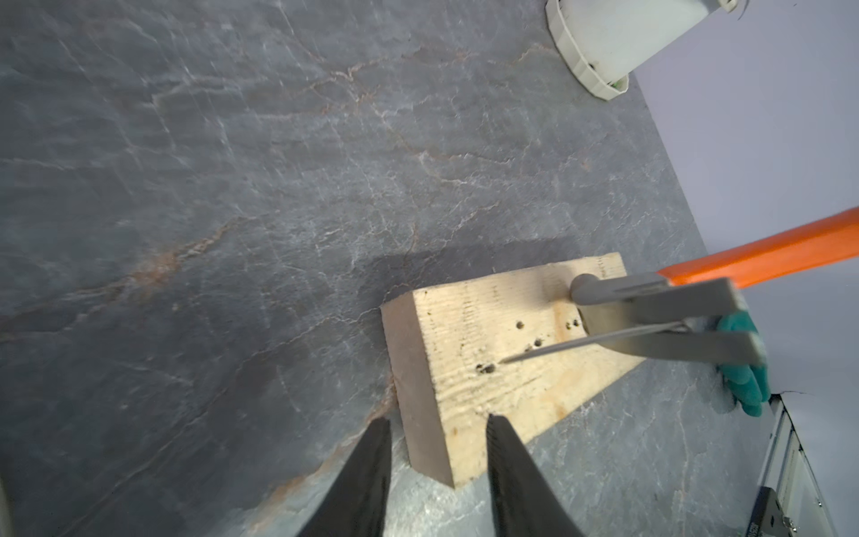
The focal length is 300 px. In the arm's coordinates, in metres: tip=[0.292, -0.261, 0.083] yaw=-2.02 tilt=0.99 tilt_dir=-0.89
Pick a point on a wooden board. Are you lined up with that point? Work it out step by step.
Wooden board: at (454, 327)
Going straight down, the gripper lands at: (361, 422)
Error right in the picture: about 0.027 m
Error up in the picture: about 0.039 m
Picture right, in the arm's axes = (cos(yaw), sin(yaw)) = (cos(-2.02), sin(-2.02)) = (-0.434, -0.901)
Picture up, in the arm's axes = (-sin(yaw), cos(yaw)) = (0.901, -0.434)
Move = error right * picture right + error up * picture up = 0.027 * (-0.434, -0.901) + 0.039 * (0.901, -0.434) = (0.023, -0.041) m
Target = tip + move = (0.292, -0.261) + (0.023, -0.041) = (0.315, -0.302) m
Length of the move = sqrt(0.023^2 + (-0.041)^2) = 0.047 m
Lined up (within 0.02 m)? 0.047 >= 0.02, so no
